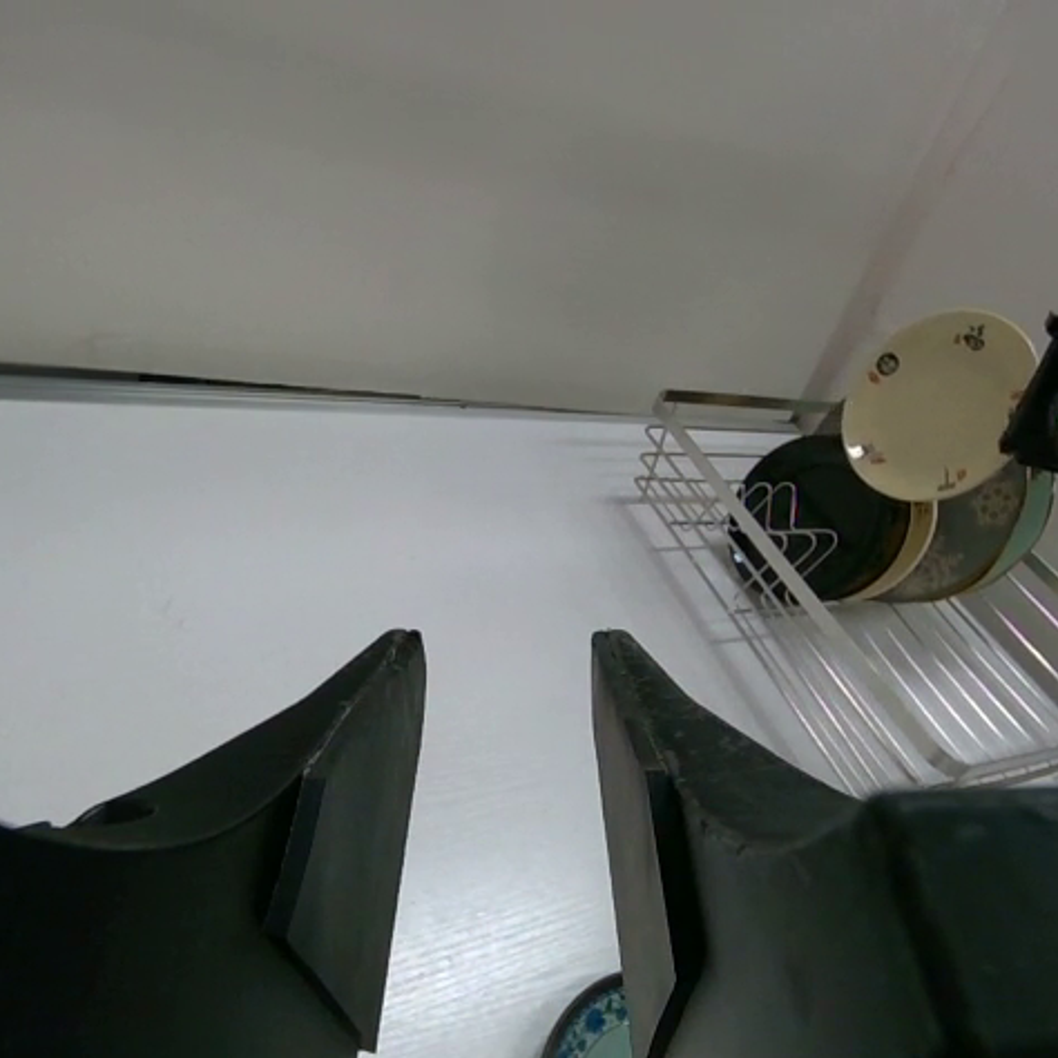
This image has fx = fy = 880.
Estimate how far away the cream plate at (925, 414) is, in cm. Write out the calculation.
Real span ≈ 14.4 cm
Opposite edges: (905, 498), (963, 311)
Span in the image = √((963 - 905)² + (498 - 311)²) = 196 px
Depth = focal length × real span / span in the image = 880 × 14.4 / 196 = 64.7 cm
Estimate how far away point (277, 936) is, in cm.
7.0
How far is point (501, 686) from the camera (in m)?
0.593
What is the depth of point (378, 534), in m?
0.667
